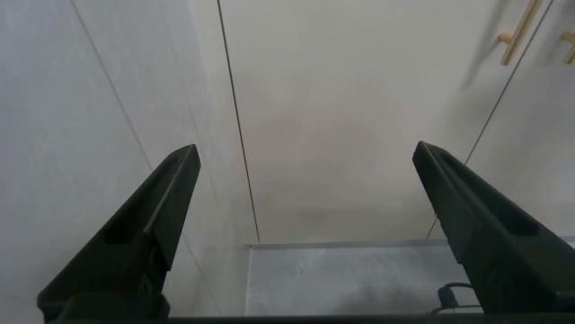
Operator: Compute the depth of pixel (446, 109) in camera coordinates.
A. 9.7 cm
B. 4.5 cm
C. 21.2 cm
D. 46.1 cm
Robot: D.
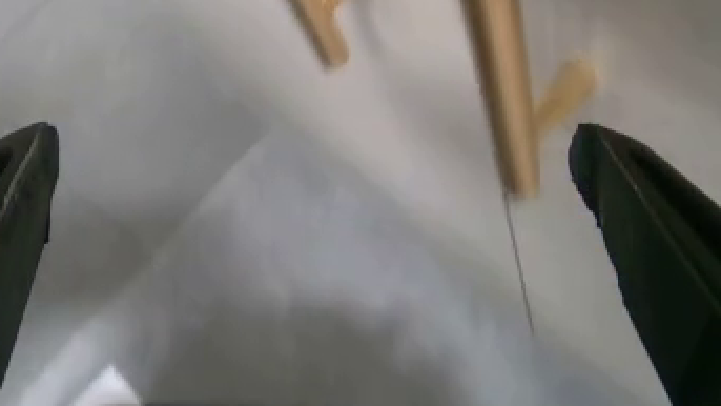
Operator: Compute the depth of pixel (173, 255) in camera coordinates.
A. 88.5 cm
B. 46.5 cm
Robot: A.
